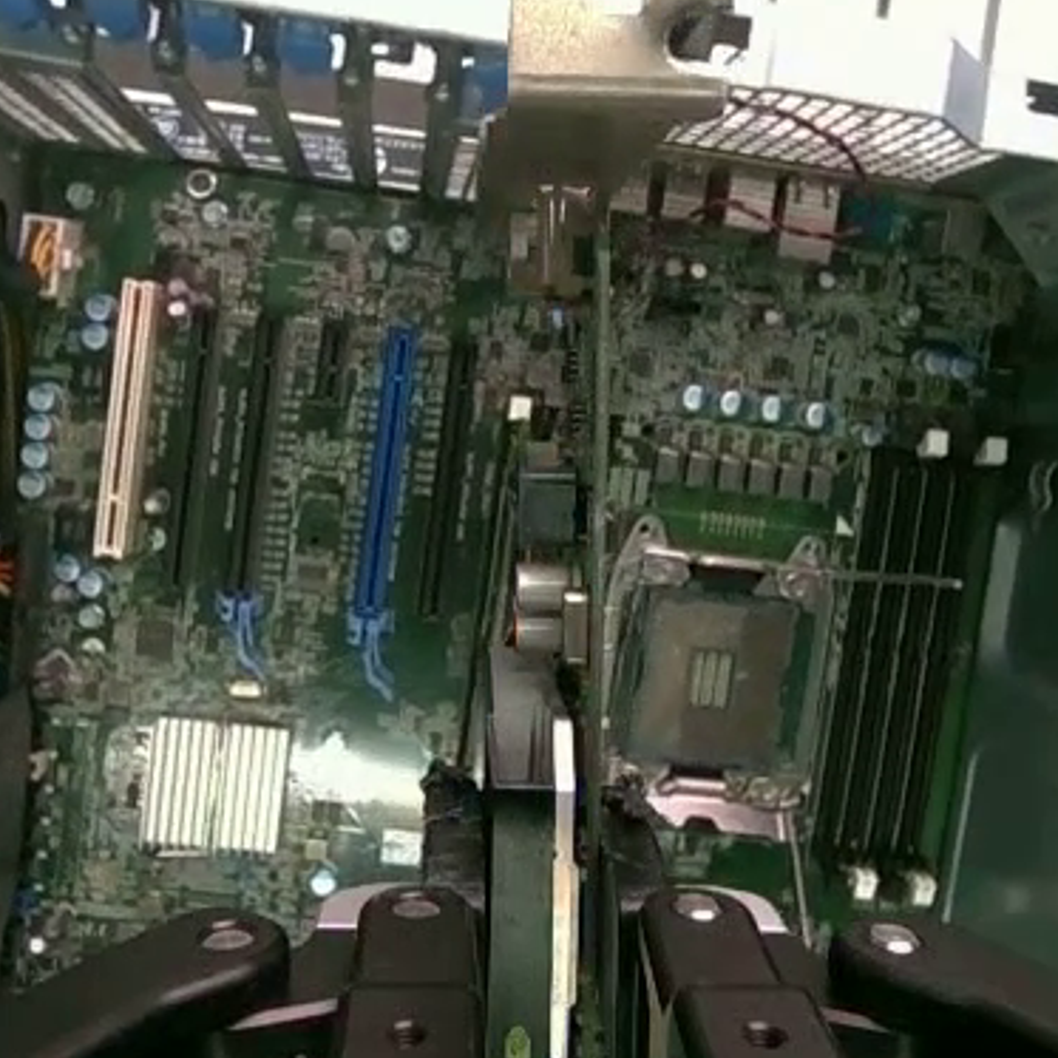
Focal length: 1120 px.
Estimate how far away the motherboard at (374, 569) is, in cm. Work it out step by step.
Physical size ≈ 30.8 cm
Edges: (21, 567), (971, 574)
Apparent size = sqrt((971 - 21)^2 + (574 - 567)^2) = 950 px
Depth = focal length * physical size / apparent size = 1120 * 30.8 / 950 = 36.3 cm
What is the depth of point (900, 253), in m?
0.369
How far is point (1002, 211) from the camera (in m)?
0.313
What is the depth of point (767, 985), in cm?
9.1
